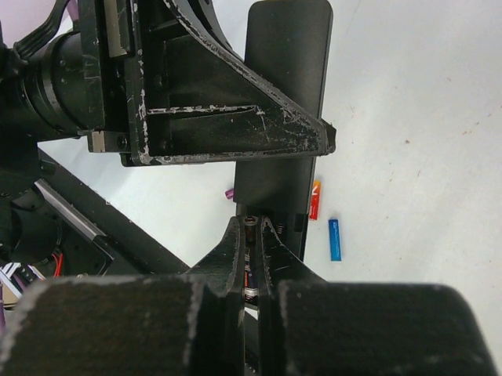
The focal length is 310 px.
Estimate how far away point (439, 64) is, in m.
0.339
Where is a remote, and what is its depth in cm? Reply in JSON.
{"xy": [289, 43], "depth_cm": 14.0}
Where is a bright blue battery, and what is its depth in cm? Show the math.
Pixel: (335, 239)
Endpoints: (333, 218), (336, 261)
Size in the image = √((336 − 333)² + (261 − 218)²) = 43 px
Real size ≈ 4.3 cm
Distance from the camera = focal length × real size ÷ size in the image = 310 × 4.3 ÷ 43 = 31.0 cm
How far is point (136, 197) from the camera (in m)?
0.397
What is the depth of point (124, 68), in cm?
14.2
